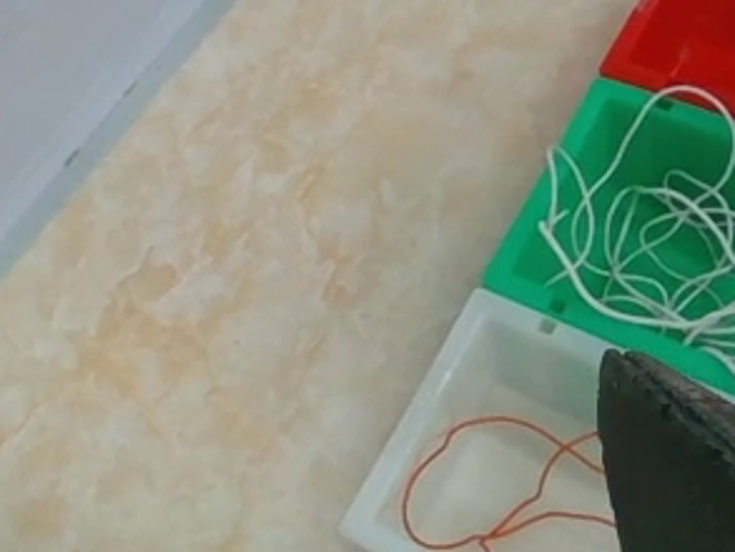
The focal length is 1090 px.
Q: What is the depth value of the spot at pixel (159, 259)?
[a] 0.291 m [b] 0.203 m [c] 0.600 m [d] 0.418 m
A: c
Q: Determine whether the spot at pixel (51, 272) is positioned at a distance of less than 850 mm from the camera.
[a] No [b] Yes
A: b
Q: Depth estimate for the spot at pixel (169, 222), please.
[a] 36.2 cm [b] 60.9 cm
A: b
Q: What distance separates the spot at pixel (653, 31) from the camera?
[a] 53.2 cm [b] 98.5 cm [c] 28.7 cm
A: a
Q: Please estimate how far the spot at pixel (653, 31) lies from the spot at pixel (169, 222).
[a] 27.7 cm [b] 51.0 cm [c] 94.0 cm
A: a
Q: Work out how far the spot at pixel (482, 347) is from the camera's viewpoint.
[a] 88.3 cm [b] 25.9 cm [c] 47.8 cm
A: c
